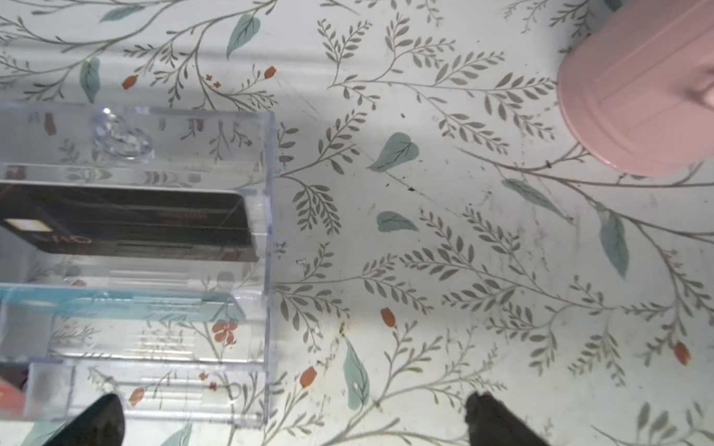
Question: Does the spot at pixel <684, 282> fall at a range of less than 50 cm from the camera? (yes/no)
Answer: yes

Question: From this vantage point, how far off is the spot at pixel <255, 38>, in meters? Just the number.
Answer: 0.210

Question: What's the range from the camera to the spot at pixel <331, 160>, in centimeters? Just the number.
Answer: 20.3

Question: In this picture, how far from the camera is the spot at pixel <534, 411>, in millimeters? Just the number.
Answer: 195

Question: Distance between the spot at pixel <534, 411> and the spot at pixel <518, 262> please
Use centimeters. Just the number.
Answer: 7.0

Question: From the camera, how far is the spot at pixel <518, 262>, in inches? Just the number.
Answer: 8.3

